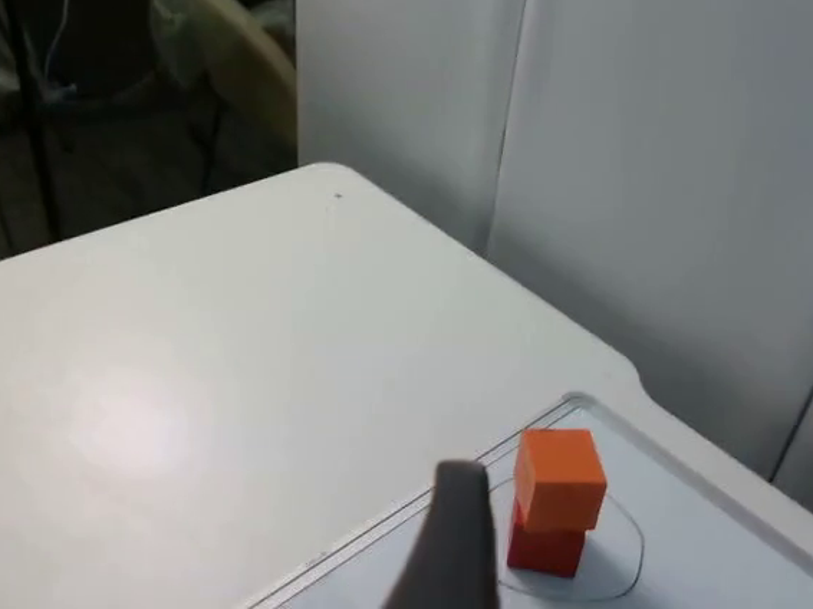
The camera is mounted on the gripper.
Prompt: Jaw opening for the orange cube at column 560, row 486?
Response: Approx. 6.6 cm.

